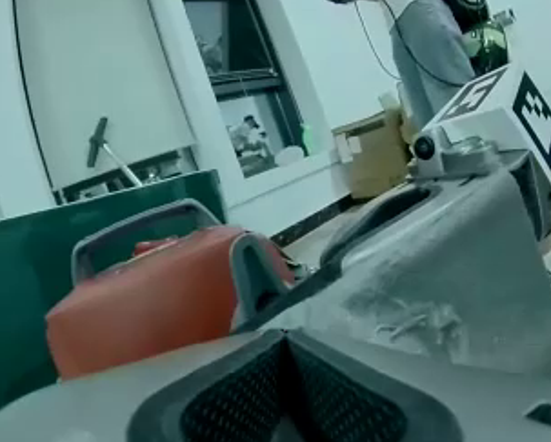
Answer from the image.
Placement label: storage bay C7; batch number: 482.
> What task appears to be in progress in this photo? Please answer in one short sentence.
A gripper appears to be approaching or handling a boxy object with a handle.
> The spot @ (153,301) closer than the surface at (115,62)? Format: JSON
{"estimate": true}
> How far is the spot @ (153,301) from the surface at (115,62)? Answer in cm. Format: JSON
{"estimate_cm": 163.6}
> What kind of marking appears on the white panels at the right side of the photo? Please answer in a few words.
Black-and-white square marker patterns
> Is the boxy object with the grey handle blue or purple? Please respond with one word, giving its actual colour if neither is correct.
Red
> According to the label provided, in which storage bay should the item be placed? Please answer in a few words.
Storage bay C7
